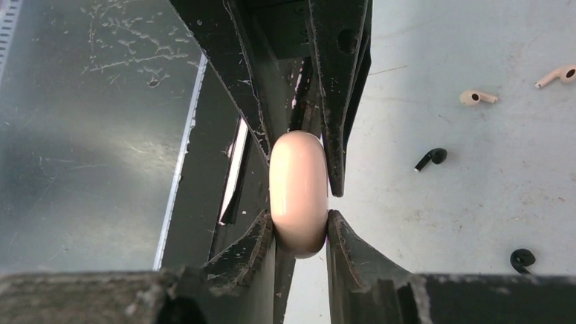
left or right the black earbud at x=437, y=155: right
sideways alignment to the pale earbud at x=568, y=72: 226 mm to the right
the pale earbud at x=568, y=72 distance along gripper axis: 160 mm
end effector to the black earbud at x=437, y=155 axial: 120 mm
